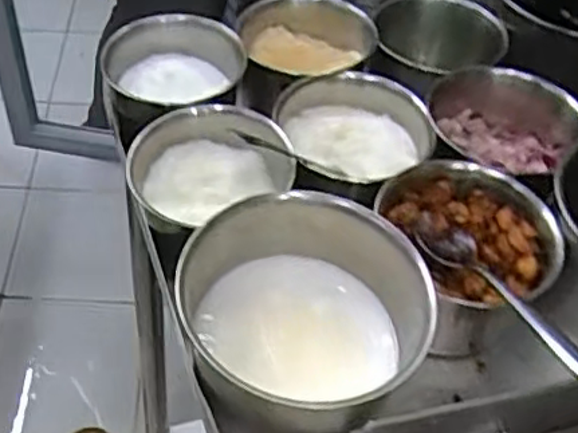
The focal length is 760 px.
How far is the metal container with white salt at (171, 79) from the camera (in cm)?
68.1
